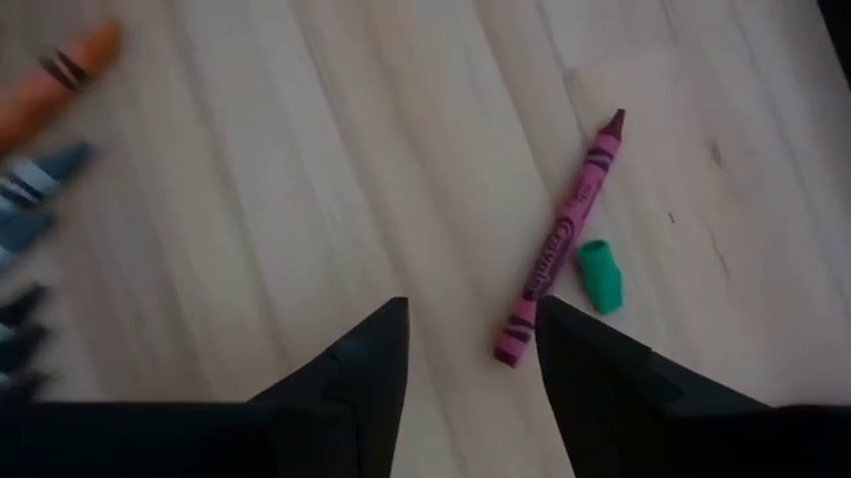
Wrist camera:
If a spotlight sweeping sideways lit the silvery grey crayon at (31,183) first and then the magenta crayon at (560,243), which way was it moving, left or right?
right
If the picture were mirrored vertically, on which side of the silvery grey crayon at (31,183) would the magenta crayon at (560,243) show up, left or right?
right
